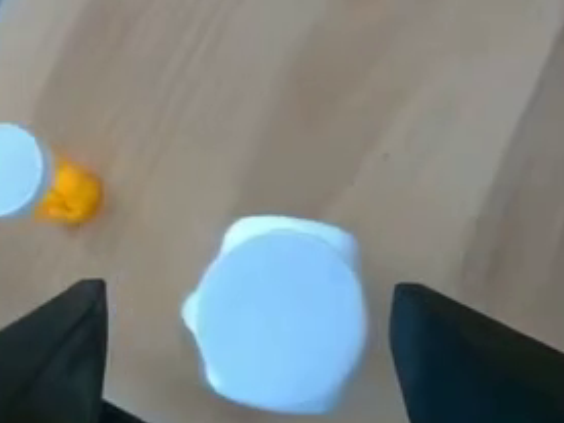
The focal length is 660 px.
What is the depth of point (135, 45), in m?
0.249
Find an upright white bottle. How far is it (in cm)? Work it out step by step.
Position in the image: (278, 313)
Edges: (188, 294), (366, 330)
Size in the image = sqrt((366 - 188)**2 + (330 - 294)**2) = 182 px
True size ~ 4.0 cm
Depth = focal length * true size / size in the image = 660 * 4.0 / 182 = 14.5 cm
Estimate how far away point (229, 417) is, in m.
0.228
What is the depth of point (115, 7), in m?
0.252
